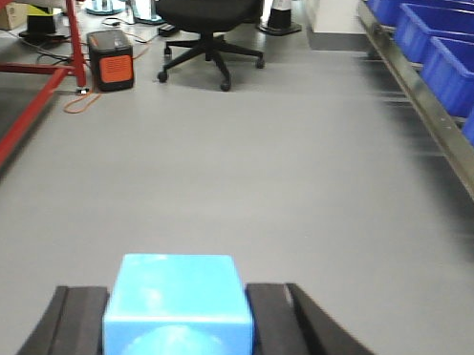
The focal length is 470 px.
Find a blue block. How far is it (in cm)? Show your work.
Location: (178, 322)
Endpoints: (104, 343), (252, 346)
Span in pixels = sqrt((252 - 104)**2 + (346 - 343)**2) = 148 px
Actual span ~ 3.0 cm
Distance = focal length * actual span / span in pixels = 470 * 3.0 / 148 = 9.5 cm
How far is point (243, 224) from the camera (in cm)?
174.7
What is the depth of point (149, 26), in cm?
337.3
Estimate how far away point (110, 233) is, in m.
1.726
